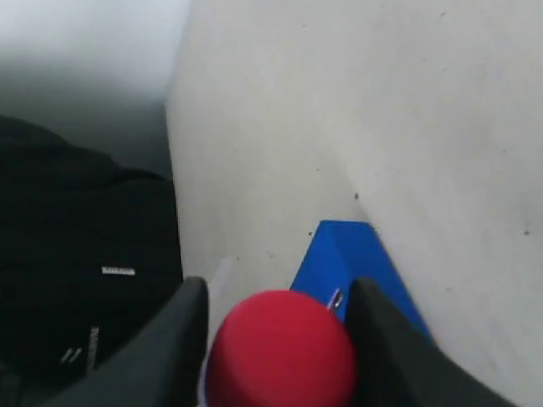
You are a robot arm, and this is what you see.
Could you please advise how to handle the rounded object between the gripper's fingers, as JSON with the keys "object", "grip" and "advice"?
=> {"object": "rounded red object", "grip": "gentle, from both sides", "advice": "Keep it centred between the fingers and close slowly, as its smooth curved surface might slip."}
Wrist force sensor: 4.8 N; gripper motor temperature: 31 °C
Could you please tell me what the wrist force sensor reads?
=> It reads 4.8 N.
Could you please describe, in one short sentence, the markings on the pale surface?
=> The pale surface has a few small dark specks on it.
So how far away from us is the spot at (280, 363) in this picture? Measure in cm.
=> approx. 9.4 cm
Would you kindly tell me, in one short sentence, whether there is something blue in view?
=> Yes, there is a blue object in view.
